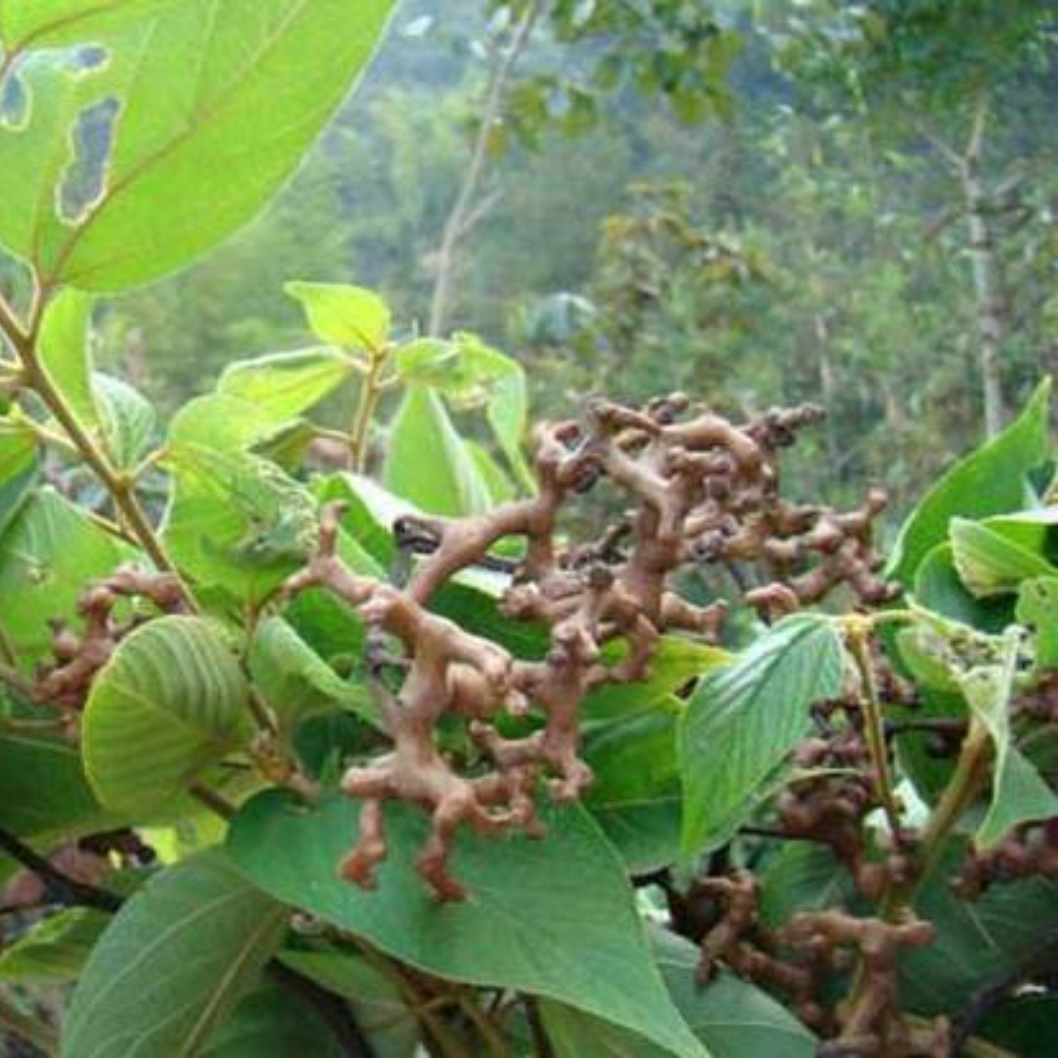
Tell me the distance from the viewpoint to the brown twisted fruit stalk near (577, 605). Answer in cm. Round it.
=> ~66 centimeters
Checking: how far is pixel (6, 457) from my camera right now (cm)? Round it.
=> ~74 centimeters
From the camera, how far is pixel (80, 662) (cm)? Round it.
=> ~69 centimeters
